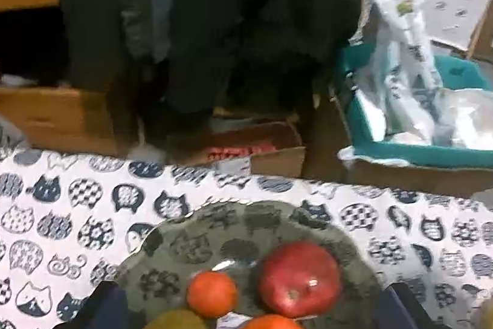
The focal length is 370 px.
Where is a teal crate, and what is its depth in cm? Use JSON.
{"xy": [457, 72], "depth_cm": 71.3}
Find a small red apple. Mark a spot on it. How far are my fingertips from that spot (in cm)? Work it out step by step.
Where the fingertips would meet: pixel (250, 281), depth ≈ 13.1 cm
Small red apple: pixel (299, 274), depth ≈ 29.5 cm
Forward = object depth - fingertip depth = 29.5 - 13.1 = 16.4 cm
Right of the fingertips ≈ 3.9 cm
Down from the fingertips ≈ 3.8 cm
Distance = √(forward² + right² + down²) = √(16.4² + 3.9² + 3.8²) = 17.3 cm
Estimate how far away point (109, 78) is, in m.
0.566
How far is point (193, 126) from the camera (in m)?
0.820
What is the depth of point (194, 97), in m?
0.553
